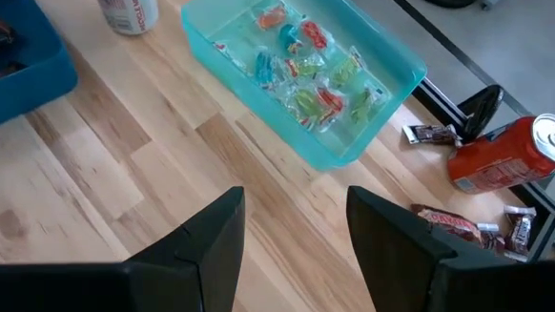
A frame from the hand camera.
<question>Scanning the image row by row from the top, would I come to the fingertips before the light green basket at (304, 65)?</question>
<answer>No.</answer>
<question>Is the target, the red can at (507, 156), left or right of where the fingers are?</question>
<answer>Right.</answer>
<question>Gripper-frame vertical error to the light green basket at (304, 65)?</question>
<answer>Up by 1.2cm.</answer>
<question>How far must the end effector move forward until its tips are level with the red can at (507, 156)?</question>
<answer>20.5cm.</answer>
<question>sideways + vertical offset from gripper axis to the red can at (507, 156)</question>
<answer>Right by 24.0cm, then down by 6.8cm.</answer>
